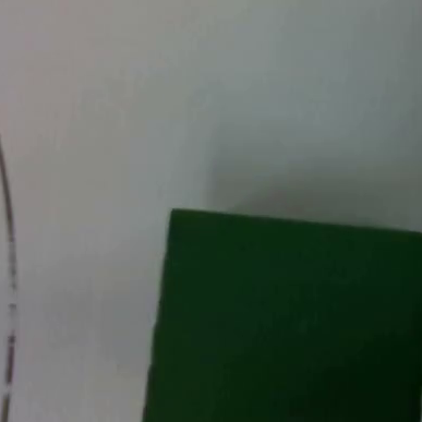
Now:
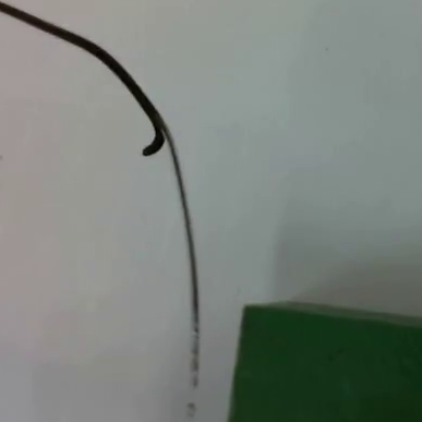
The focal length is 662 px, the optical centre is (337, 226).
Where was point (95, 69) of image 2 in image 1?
out of view
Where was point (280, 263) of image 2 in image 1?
[88, 177]
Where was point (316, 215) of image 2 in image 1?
[117, 131]
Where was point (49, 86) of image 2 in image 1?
out of view
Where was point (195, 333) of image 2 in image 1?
[16, 244]
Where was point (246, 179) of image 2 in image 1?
[50, 103]
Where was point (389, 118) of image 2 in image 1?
[176, 38]
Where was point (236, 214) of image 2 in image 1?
[43, 136]
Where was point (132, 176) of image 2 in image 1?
out of view
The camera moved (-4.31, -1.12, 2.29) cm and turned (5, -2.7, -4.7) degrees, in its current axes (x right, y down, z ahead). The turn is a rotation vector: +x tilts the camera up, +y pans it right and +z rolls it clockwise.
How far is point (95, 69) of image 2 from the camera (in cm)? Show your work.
Same point in image 1: out of view, so can't triangulate
Estimated depth ≈ 16.4 cm
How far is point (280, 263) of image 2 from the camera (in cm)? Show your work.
Same point in image 1: (88, 177)
Lens distortion: small
Corrected for the turn = (88, 177) rotated by (-5, 2.7, 4.7) degrees = (126, 217)
Shift in x = 126 - 280 = -154 px
Pixels from centre = 126 - 337 = -211 px
Depth = (focal length · move right - pixels from centre · move ahead) / shift = (662 · (-4.31) - (-211) · 2.29) / (-154) = (-2853.22 - (-483.19)) / (-154) = -2370.03 / (-154) = 15.4 cm
